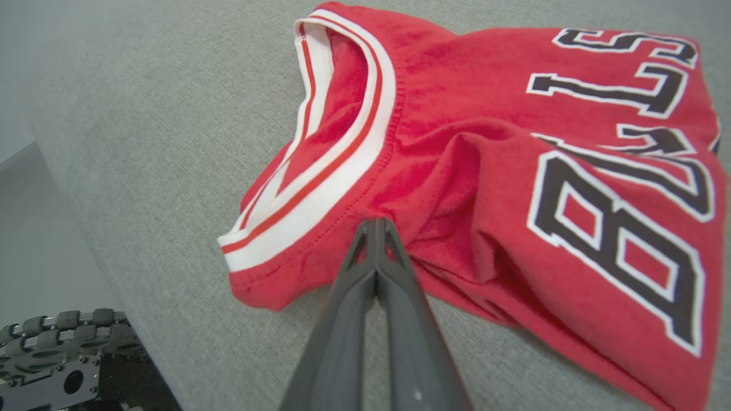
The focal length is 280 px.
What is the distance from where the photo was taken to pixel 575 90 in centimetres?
12.5

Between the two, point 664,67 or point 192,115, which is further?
point 192,115

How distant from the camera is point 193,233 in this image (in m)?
0.16

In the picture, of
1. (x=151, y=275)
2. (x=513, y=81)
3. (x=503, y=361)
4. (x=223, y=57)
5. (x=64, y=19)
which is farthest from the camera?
(x=64, y=19)

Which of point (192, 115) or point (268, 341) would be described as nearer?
point (268, 341)

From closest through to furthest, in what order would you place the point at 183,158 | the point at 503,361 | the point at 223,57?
the point at 503,361, the point at 183,158, the point at 223,57

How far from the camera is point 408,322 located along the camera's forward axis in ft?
0.22

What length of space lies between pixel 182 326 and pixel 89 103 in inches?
9.26

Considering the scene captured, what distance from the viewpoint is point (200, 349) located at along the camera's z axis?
137mm

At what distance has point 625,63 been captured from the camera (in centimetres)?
12.2

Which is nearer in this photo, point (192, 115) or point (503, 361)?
point (503, 361)

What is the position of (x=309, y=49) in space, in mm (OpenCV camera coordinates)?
(-37, -103, 182)

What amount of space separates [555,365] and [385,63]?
0.16m

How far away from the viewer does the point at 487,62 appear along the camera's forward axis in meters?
0.14

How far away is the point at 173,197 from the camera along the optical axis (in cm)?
17.6

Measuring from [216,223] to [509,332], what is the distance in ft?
0.52

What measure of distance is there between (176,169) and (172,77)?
100 millimetres

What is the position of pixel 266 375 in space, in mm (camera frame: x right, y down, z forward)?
(-44, 75, 126)

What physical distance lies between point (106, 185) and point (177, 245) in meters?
0.09

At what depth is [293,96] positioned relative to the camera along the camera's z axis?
194 millimetres

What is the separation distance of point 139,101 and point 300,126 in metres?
0.17

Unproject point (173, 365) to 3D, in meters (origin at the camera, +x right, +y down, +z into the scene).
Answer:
(-0.096, 0.079, 0.139)

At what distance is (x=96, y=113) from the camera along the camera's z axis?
0.23 meters
